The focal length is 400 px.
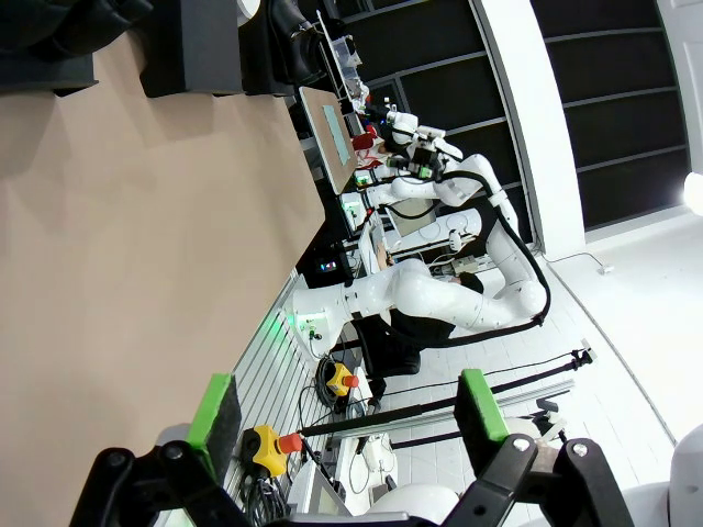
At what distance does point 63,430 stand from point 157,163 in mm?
343

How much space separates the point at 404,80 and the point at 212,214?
3.878 m

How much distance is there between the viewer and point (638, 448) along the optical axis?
1.558m

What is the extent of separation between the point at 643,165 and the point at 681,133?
0.668m

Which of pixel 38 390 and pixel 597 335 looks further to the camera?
pixel 597 335

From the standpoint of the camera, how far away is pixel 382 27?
3.692 m

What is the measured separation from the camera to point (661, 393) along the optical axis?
1759 mm

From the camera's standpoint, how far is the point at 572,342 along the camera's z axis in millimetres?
2571

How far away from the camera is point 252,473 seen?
66.2 centimetres

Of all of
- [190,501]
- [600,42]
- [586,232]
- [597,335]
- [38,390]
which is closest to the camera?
[190,501]

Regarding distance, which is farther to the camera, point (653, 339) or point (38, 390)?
point (653, 339)

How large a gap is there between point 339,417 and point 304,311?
1.266ft

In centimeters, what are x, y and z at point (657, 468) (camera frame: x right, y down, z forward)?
(154.9, 100.4, 139.0)

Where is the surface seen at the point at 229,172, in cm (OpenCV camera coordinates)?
(-21.0, -16.7, 65.4)

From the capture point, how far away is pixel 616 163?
11.142 feet

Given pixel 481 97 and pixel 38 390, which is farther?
pixel 481 97

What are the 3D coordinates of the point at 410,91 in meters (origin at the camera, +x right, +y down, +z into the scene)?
(0.628, -1.876, 3.890)

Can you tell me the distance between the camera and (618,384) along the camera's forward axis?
78.72 inches

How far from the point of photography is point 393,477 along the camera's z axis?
1.373m

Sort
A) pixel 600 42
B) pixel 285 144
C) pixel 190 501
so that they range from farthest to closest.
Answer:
pixel 600 42
pixel 285 144
pixel 190 501

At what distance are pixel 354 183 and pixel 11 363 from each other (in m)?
2.303

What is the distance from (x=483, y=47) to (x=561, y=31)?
859 mm

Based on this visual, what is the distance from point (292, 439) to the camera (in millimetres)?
691
